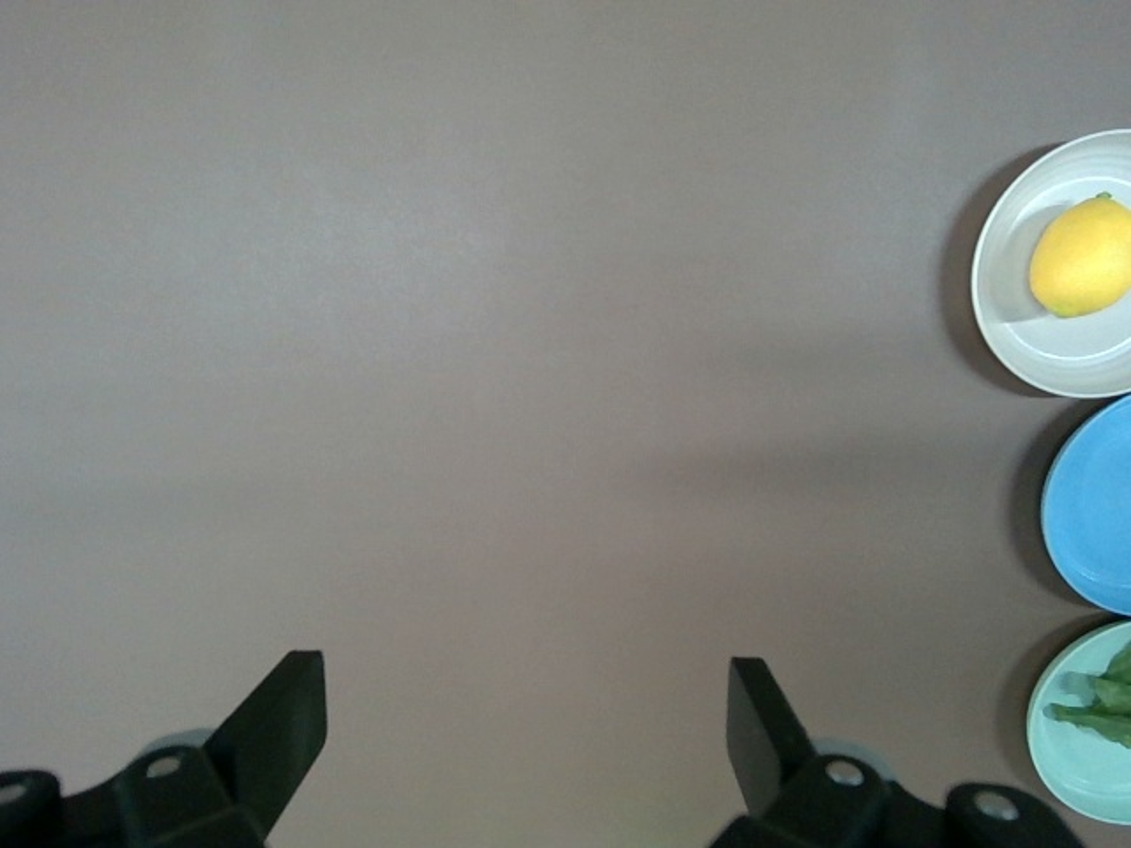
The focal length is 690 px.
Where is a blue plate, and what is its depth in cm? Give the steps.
Position in the image: (1085, 507)
Endpoints: (1085, 423), (1085, 598)
Apparent size = 598 - 423 = 175 px
Real size ~ 14.8 cm
Depth = focal length * real size / apparent size = 690 * 14.8 / 175 = 58.4 cm
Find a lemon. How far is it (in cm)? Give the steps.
Position in the image: (1082, 257)
Endpoints: (1079, 204), (1079, 315)
Apparent size = 315 - 204 = 111 px
Real size ~ 7.9 cm
Depth = focal length * real size / apparent size = 690 * 7.9 / 111 = 49.1 cm
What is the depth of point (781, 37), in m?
0.512
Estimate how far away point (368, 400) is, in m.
0.570
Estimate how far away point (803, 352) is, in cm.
55.4
